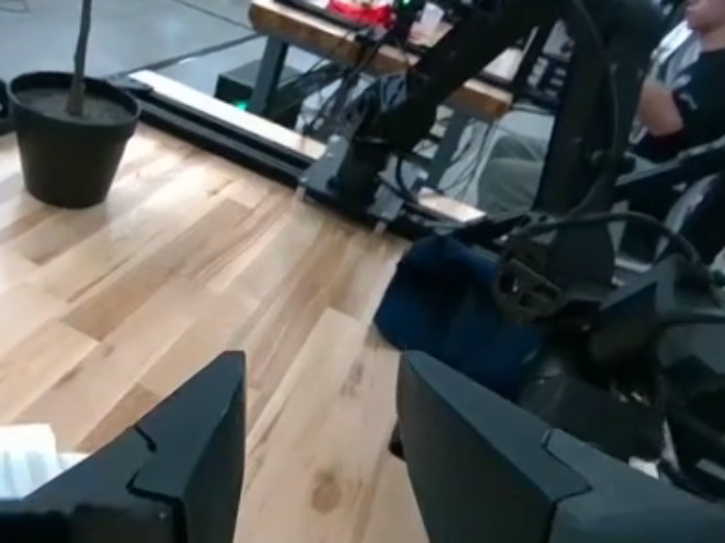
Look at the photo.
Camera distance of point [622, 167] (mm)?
440
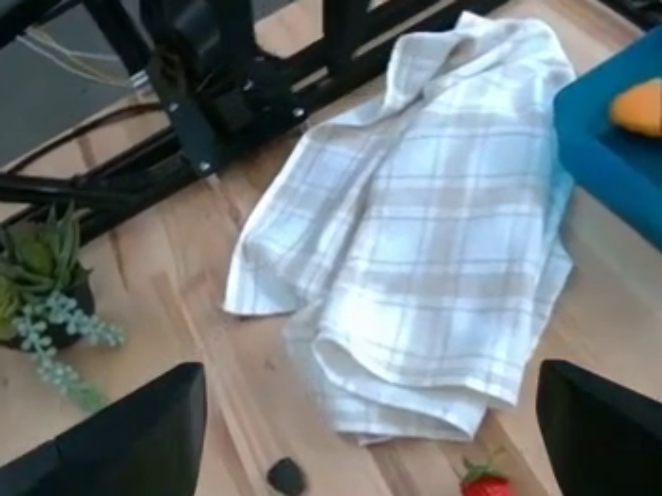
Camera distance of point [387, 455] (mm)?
424
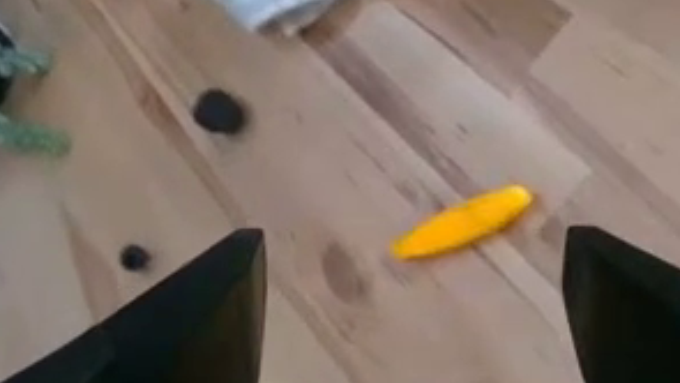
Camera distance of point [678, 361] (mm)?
76
